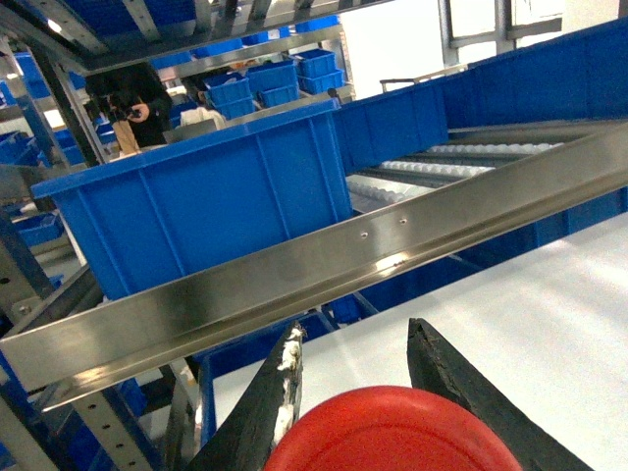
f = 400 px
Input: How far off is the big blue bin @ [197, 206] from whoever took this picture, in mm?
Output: 448 millimeters
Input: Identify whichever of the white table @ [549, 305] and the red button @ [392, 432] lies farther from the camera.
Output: the white table
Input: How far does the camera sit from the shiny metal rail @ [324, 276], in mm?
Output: 505 millimeters
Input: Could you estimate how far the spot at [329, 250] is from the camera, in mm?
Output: 496 millimeters
